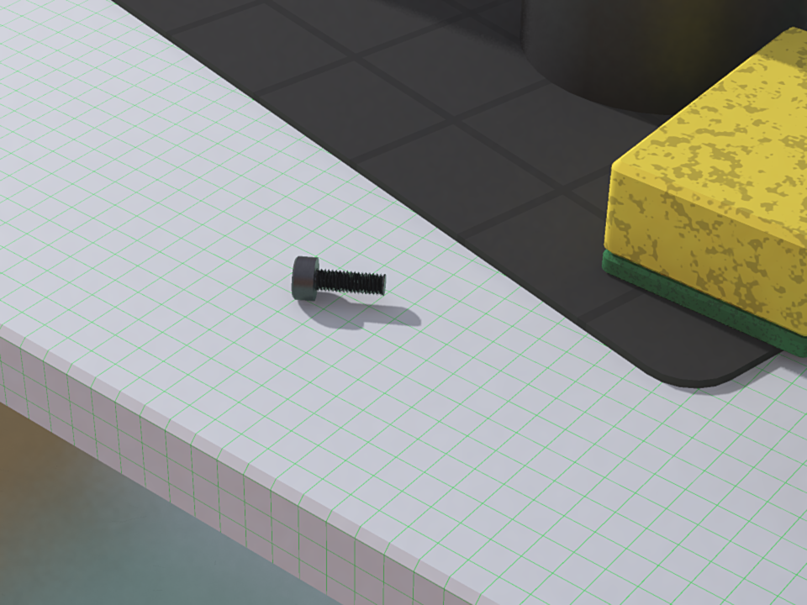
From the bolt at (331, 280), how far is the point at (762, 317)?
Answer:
10.9 cm
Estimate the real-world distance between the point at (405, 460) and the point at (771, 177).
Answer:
11.8 cm
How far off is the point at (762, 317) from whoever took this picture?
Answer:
47.9 cm
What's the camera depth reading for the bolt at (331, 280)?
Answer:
49.3 cm
